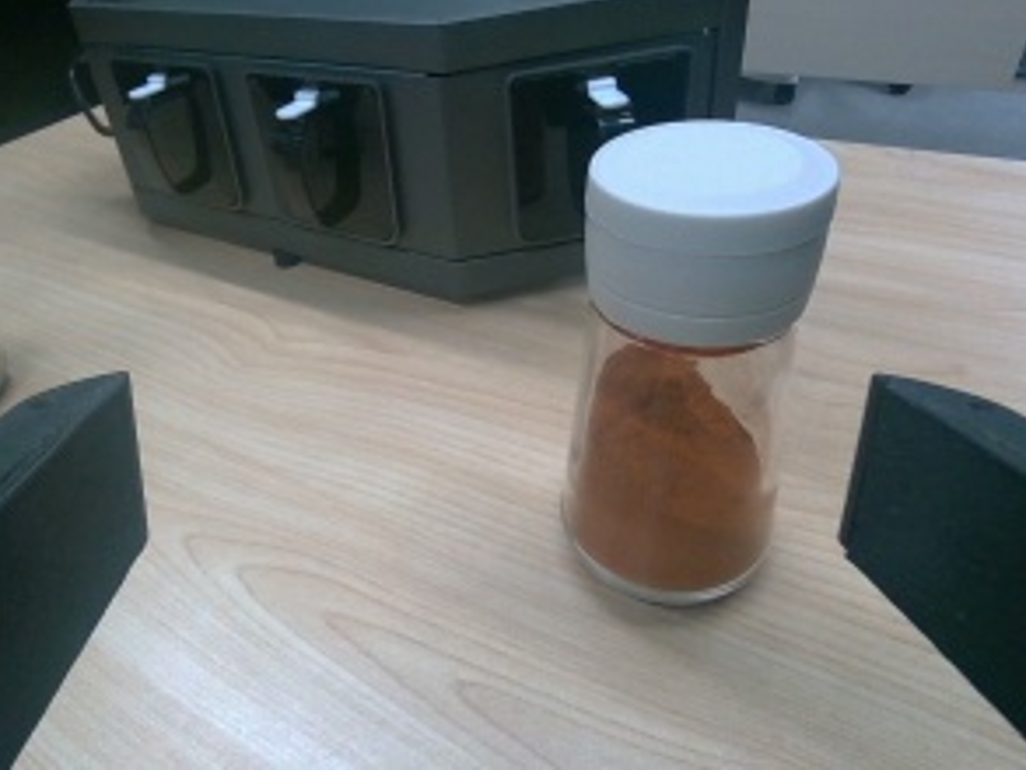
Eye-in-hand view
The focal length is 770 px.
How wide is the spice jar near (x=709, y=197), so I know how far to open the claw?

0.05m

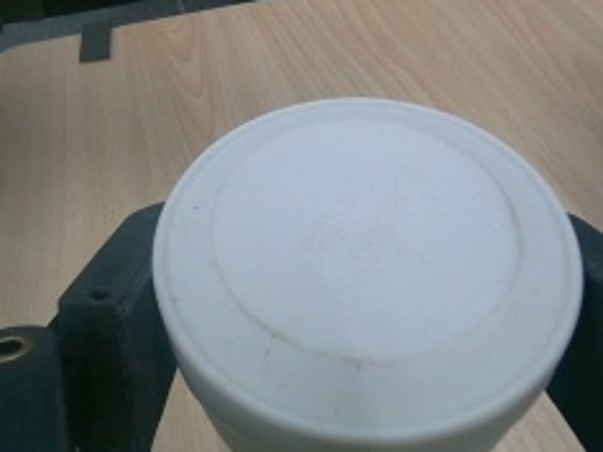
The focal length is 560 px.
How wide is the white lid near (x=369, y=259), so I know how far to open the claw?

0.06m

